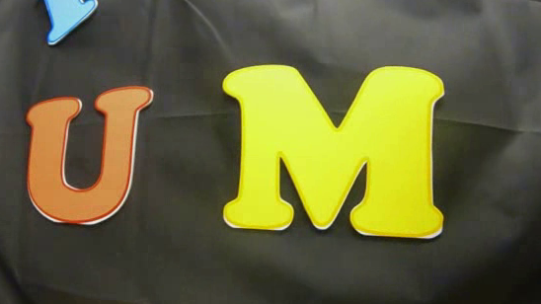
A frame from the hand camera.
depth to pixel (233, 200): 45 cm.
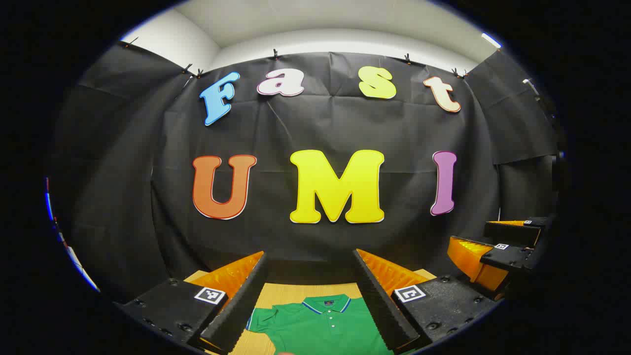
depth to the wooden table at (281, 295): 41 cm.
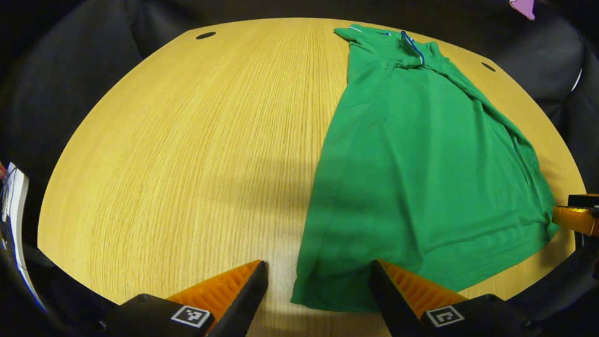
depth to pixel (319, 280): 12 cm.
